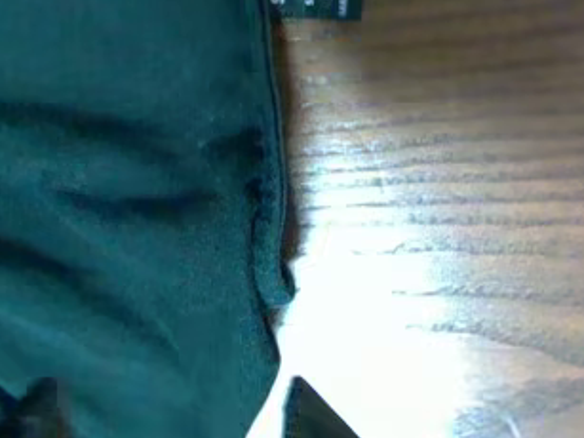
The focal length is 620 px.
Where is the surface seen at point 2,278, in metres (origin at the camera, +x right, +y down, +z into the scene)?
(-0.083, 0.018, 0.167)

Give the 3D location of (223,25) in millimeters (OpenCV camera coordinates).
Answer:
(-17, -46, 146)

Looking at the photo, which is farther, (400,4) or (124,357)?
(124,357)

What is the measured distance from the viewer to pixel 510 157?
0.150m

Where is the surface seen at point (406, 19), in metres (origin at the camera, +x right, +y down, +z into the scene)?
(0.025, -0.044, 0.143)

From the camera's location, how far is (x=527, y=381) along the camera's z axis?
16.7cm

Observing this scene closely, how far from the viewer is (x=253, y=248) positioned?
0.161 meters

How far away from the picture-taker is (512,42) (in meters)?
0.143

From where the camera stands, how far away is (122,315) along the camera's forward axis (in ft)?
0.557

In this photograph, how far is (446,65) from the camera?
5.72 inches

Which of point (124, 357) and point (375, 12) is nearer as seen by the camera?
point (375, 12)

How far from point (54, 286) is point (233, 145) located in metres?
0.066

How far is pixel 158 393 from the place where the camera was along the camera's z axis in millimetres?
177

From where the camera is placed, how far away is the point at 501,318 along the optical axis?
0.162 metres

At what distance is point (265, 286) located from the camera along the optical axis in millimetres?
164

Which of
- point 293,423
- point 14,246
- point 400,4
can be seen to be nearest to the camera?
point 293,423

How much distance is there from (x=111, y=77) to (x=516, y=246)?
10.6 centimetres

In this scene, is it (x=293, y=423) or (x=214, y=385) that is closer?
(x=293, y=423)

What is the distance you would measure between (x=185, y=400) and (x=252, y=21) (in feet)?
0.348

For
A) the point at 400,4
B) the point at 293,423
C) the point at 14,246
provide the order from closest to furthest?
the point at 293,423
the point at 400,4
the point at 14,246

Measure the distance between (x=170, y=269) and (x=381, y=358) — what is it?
0.196ft

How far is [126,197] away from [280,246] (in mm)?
43

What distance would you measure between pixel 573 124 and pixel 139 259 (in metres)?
0.108
